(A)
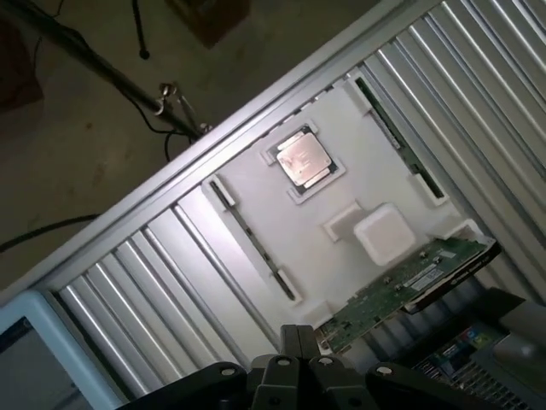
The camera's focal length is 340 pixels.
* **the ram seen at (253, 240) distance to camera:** 33.0 centimeters
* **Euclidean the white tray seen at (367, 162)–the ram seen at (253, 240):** 13.6 centimeters
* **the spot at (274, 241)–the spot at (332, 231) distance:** 5.8 centimeters
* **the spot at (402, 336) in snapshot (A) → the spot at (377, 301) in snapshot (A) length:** 8.9 centimeters
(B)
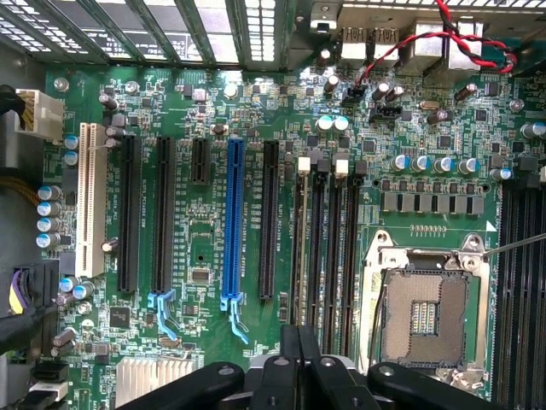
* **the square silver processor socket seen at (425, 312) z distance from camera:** 20.1 centimeters
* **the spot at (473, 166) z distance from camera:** 19.4 centimeters
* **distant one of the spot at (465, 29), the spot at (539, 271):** the spot at (539, 271)
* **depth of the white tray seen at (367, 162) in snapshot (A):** 33.2 centimeters
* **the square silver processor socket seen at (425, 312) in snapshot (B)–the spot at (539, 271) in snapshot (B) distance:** 7.3 centimeters
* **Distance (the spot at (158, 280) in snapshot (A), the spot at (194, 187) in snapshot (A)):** 10.5 centimeters
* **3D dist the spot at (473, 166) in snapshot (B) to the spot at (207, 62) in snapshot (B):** 16.5 centimeters
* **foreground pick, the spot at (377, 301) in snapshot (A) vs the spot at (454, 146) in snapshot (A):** the spot at (377, 301) in snapshot (A)
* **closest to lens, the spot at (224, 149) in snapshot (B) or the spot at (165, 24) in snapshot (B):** the spot at (165, 24) in snapshot (B)
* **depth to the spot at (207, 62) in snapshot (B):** 19.3 centimeters
